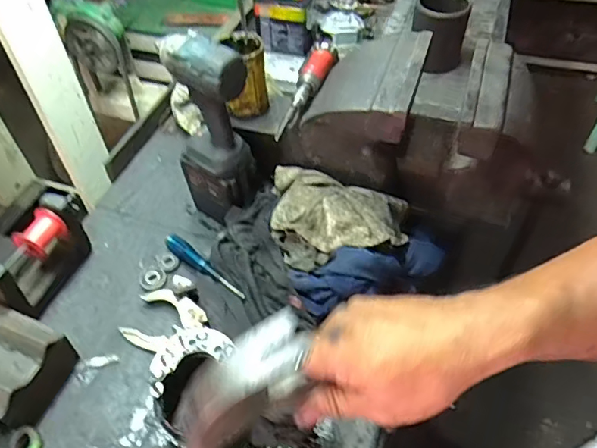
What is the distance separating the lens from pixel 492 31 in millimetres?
1232

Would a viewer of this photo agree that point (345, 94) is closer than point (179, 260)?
Yes

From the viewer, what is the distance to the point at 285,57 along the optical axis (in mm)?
1135

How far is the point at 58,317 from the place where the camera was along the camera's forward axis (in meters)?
0.741

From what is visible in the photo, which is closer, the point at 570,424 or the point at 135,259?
the point at 135,259

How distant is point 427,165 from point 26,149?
3.194 ft

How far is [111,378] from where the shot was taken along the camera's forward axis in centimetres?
68.1

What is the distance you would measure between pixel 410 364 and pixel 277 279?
408mm

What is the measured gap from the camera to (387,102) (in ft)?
2.069

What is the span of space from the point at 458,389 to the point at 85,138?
2.905ft

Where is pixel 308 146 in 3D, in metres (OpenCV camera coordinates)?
(0.015, -0.119, 0.753)

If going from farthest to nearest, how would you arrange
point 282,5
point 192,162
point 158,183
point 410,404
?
point 282,5, point 158,183, point 192,162, point 410,404

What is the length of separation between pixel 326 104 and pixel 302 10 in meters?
0.469

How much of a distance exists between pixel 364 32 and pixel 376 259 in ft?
2.341

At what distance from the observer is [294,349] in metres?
0.304

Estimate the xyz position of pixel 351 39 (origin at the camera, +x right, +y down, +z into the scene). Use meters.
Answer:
(0.127, -0.440, 1.171)

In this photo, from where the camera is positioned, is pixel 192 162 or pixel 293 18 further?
pixel 293 18

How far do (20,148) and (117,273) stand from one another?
0.600 meters

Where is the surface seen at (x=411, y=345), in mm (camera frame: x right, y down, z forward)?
(75, 81, 331)

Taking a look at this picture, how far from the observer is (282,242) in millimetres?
736

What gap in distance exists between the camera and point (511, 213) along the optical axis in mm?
735

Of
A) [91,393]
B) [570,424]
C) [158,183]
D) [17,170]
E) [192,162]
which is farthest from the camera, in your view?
[570,424]

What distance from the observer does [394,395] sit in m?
0.321
